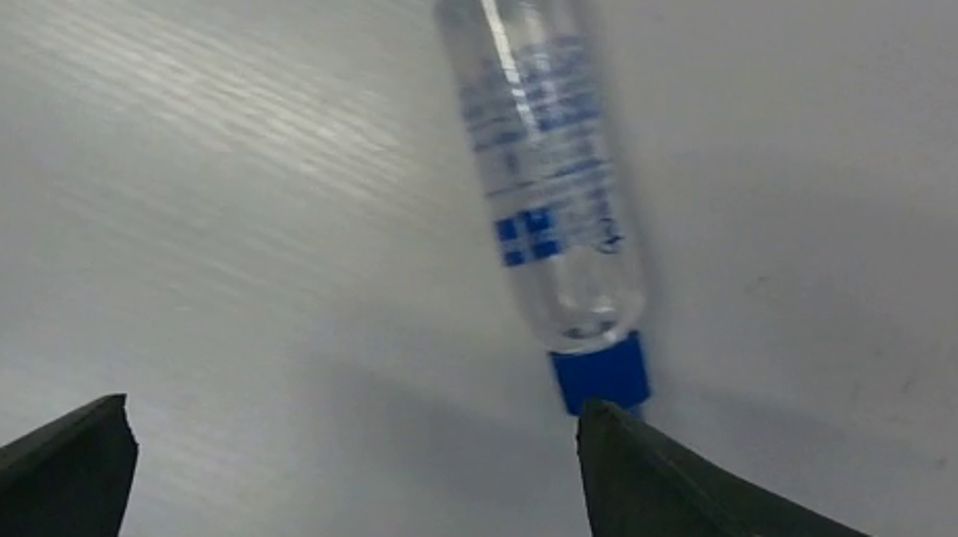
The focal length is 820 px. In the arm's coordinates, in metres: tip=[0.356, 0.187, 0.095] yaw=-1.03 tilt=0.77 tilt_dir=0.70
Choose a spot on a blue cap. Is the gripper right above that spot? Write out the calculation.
Blue cap: at (613, 375)
Where the gripper would land: (408, 352)
Error right in the picture ≈ 0.052 m
Error up in the picture ≈ 0.000 m
Picture right, in the arm's axes = (cos(yaw), sin(yaw)) = (cos(-1.03), sin(-1.03)) = (0.515, -0.857)
Picture up, in the arm's axes = (-sin(yaw), cos(yaw)) = (0.857, 0.515)
Move = error right × picture right + error up × picture up = 0.052 × (0.515, -0.857) + 0.000 × (0.857, 0.515) = (0.027, -0.045) m
New position = tip + move = (0.356, 0.187) + (0.027, -0.045) = (0.383, 0.142) m
Length of the move = √(0.027² + (-0.045)²) = 0.052 m
Lined up (within 0.02 m)? 0.052 ≥ 0.02, so no
